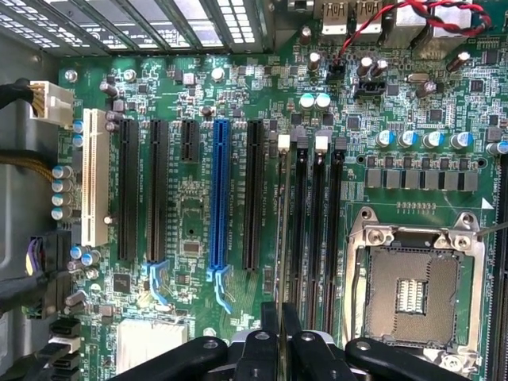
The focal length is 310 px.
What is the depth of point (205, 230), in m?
0.200
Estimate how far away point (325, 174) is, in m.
0.186
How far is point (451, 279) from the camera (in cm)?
18.0
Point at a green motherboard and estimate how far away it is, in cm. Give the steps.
Pixel: (436, 190)
Edge pixels: (109, 213), (496, 207)
Span in the image = √((496 - 109)² + (213 - 207)²) = 387 px
Actual span ≈ 23.5 cm
Distance = focal length × actual span / span in the image = 310 × 23.5 / 387 = 18.8 cm
